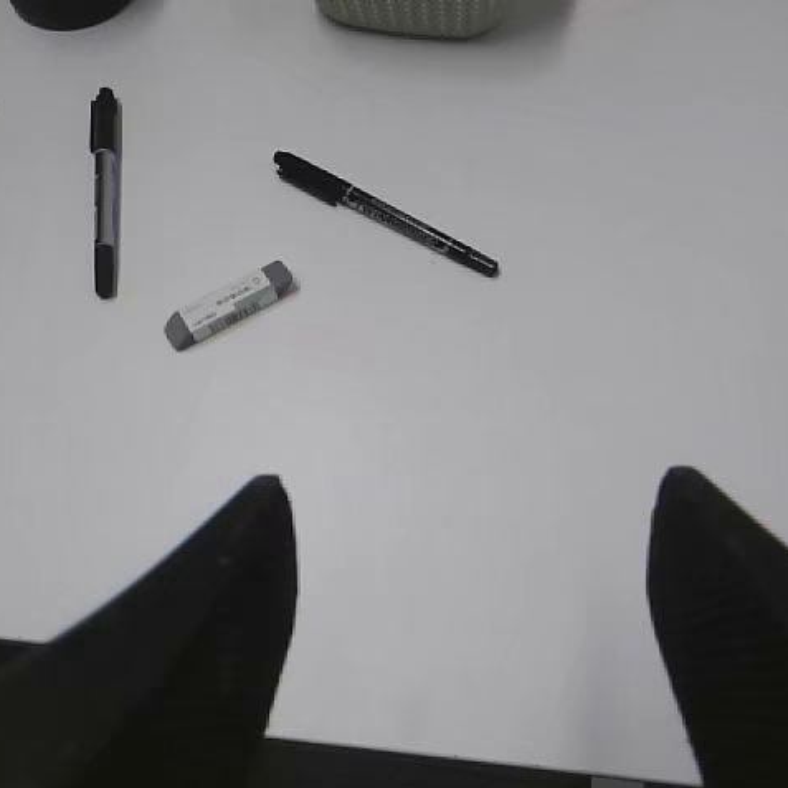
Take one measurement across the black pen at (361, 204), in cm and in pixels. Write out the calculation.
Real span ≈ 13.7 cm
Edges: (274, 160), (497, 272)
Span in pixels = √((497 - 274)² + (272 - 160)²) = 250 px
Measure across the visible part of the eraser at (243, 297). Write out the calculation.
Real span ≈ 6.5 cm
Edges: (167, 336), (291, 274)
Span in pixels = √((291 - 167)² + (336 - 274)²) = 139 px
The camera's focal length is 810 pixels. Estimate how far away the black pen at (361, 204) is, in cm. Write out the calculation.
Depth = focal length · real span / span in pixels = 810 · 13.7 / 250 = 44.4 cm
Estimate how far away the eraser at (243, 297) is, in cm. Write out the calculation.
Depth = focal length · real span / span in pixels = 810 · 6.5 / 139 = 37.9 cm
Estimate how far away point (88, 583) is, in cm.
33.6
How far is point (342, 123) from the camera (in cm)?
46.0
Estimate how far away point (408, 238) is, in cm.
42.2
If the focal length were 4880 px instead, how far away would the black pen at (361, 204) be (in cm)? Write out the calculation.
Depth = focal length · real span / span in pixels = 4880 · 13.7 / 250 = 267.4 cm
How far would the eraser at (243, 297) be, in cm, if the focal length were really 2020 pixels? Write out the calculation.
Depth = focal length · real span / span in pixels = 2020 · 6.5 / 139 = 94.5 cm
